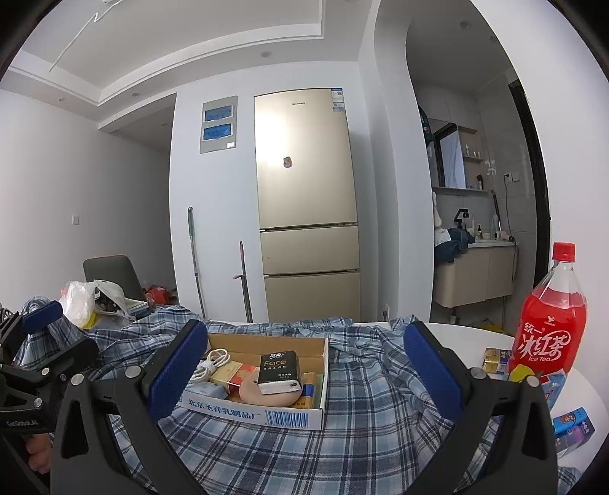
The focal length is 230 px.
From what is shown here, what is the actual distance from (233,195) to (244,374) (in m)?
1.599

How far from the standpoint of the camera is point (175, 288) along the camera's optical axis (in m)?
3.390

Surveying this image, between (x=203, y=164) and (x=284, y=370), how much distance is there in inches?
72.90

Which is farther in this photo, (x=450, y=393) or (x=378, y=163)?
(x=378, y=163)

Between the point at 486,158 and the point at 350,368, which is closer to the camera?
the point at 350,368

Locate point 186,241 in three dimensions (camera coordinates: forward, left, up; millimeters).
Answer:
(1764, 970, 101)

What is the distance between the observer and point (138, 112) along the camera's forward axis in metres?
1.760

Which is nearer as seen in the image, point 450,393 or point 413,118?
point 450,393

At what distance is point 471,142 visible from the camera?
152.4cm

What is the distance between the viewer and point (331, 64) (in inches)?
60.52

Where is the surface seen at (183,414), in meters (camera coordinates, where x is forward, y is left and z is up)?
(0.227, 0.160, -0.213)

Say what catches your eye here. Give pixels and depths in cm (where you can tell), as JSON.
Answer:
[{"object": "black Face tissue pack", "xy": [278, 371], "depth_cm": 25.2}, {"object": "table", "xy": [582, 385]}, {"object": "ice tea bottle", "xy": [548, 323]}]

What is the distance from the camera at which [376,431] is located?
204 millimetres

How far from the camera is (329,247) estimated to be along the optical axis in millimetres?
1217

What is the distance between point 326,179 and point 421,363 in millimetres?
1175

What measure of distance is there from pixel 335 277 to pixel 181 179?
149.1 centimetres

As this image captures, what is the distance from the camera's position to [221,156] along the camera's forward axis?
5.479ft

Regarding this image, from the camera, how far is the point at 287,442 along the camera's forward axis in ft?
0.652
